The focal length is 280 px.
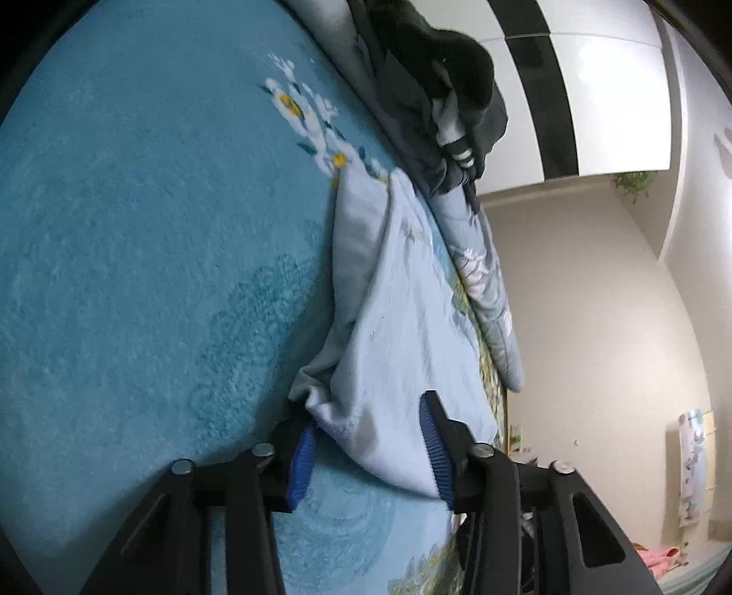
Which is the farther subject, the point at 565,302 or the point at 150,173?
the point at 565,302

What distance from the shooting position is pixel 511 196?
2.90m

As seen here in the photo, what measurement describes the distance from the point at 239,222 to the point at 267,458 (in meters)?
0.09

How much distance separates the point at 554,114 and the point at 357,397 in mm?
1948

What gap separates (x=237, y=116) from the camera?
10.7 cm

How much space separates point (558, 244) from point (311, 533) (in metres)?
3.13

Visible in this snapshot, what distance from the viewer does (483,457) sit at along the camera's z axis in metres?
0.07

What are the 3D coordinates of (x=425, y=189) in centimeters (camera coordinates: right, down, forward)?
(7.9, -18.9, 36.7)

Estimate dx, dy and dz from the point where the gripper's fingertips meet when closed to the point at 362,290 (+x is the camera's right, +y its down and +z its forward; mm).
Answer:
(-4, -51, 19)

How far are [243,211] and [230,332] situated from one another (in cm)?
5.5

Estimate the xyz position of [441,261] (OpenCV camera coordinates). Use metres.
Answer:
(0.107, -0.091, 0.405)

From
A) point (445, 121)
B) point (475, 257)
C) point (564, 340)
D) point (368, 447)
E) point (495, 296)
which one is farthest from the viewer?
point (564, 340)

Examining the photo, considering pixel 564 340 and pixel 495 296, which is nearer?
pixel 495 296

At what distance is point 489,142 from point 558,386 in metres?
2.17

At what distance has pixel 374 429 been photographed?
0.13 m

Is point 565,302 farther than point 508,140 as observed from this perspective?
Yes

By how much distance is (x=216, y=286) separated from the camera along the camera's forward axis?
0.305 ft

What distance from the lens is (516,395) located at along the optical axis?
1.98m

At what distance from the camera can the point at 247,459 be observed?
7.1 cm

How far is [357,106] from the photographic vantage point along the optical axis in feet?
0.80

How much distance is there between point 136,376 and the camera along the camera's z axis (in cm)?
6.0

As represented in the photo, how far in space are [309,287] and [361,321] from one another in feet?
0.11

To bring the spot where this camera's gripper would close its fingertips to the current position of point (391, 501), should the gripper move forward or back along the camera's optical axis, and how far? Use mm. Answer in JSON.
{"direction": "forward", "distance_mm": 35}

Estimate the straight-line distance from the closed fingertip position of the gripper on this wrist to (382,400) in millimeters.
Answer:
13

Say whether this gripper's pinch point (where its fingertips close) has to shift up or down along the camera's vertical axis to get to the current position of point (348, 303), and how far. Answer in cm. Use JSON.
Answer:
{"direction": "up", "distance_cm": 4.4}

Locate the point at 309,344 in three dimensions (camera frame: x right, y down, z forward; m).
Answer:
(-0.029, 0.011, 0.133)

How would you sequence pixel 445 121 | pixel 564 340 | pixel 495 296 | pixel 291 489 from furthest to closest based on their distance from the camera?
pixel 564 340
pixel 495 296
pixel 445 121
pixel 291 489
